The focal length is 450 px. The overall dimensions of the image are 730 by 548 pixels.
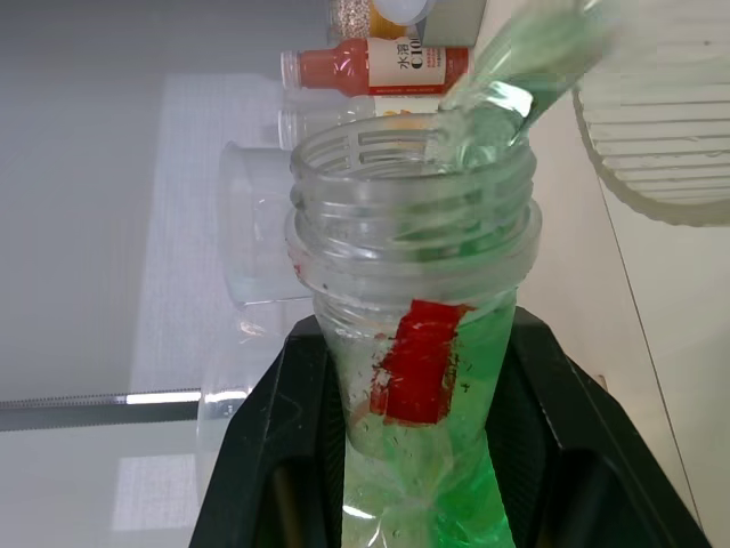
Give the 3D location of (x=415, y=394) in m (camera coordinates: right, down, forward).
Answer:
(0.007, 0.016, 0.063)

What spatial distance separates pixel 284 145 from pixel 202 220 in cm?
28.7

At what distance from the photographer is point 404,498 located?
8.0 cm

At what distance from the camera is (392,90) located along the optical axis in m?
0.475

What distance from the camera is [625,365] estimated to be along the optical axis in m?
0.225

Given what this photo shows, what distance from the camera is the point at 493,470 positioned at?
8.0cm

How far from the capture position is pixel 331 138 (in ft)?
0.230

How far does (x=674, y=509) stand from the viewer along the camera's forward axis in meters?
0.055

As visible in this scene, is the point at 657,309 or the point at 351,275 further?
the point at 657,309

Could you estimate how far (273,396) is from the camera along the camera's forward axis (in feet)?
0.207

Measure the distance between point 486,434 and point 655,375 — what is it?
17.1 centimetres

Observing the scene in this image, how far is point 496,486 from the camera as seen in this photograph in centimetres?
8.3

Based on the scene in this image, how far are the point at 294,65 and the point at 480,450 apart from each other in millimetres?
491

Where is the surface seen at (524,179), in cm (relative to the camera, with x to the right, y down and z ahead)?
(2.2, -1.3, 6.1)

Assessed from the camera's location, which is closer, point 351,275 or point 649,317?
point 351,275

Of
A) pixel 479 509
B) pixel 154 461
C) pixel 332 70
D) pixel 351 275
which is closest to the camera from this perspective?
pixel 351 275

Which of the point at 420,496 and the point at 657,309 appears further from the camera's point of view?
the point at 657,309

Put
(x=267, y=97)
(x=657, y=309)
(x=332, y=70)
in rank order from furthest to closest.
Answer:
(x=267, y=97), (x=332, y=70), (x=657, y=309)

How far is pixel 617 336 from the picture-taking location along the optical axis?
23.0 cm

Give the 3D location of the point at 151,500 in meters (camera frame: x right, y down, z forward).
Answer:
(-0.275, 0.292, 0.582)

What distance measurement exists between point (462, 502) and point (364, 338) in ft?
0.141

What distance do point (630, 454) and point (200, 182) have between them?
70.7 cm

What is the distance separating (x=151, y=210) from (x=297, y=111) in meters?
0.346
